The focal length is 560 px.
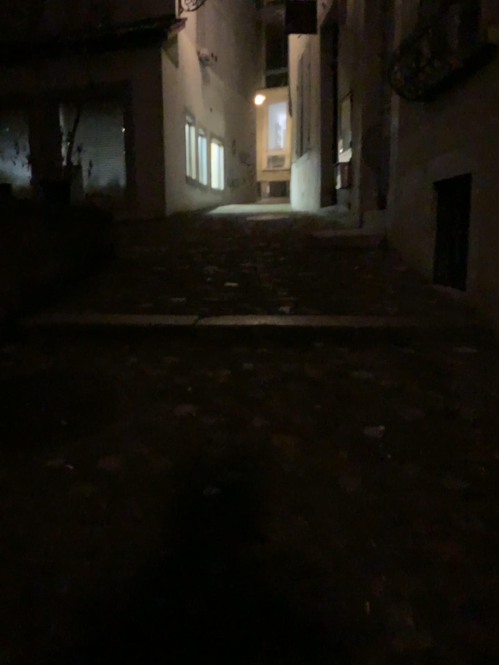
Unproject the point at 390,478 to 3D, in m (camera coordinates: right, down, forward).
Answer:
(0.51, 0.55, 2.01)

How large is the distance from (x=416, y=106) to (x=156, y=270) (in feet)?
8.00

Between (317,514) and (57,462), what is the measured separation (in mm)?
972

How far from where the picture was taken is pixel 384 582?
1.58 m

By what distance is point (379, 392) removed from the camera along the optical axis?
8.50 feet

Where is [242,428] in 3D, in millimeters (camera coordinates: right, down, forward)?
(-28, 429, 2316)

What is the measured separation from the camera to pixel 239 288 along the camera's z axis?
401cm

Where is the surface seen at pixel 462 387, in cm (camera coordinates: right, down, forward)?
(100, 29, 262)

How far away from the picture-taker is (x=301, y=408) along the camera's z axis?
2.47m

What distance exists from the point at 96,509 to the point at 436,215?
130 inches

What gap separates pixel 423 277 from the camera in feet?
14.0

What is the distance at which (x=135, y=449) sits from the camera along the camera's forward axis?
216 cm

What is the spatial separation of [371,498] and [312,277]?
2563 millimetres

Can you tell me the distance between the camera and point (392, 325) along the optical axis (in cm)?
326

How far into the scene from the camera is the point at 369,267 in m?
4.59

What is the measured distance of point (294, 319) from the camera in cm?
338

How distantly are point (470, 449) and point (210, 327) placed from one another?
1621 mm
